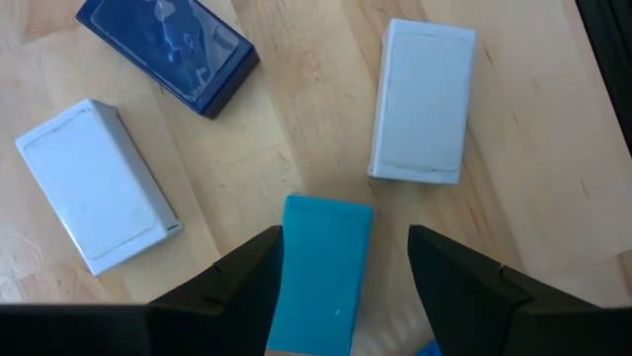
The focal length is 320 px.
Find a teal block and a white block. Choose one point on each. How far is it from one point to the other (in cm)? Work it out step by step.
Teal block: at (326, 223), depth ≈ 12.4 cm
White block: at (80, 153), depth ≈ 12.3 cm
Offset in the image plane ≈ 9.9 cm
Depth offset = 12.4 − 12.3 = 0.1 cm
Straight-line distance = √(offset in the image plane² + depth offset²) = √(9.9² + 0.1²) = 9.9 cm
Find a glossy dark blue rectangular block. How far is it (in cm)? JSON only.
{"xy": [168, 34], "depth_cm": 12.1}
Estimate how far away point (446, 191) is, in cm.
14.0
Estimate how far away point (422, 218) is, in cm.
14.0
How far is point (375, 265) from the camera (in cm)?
14.1
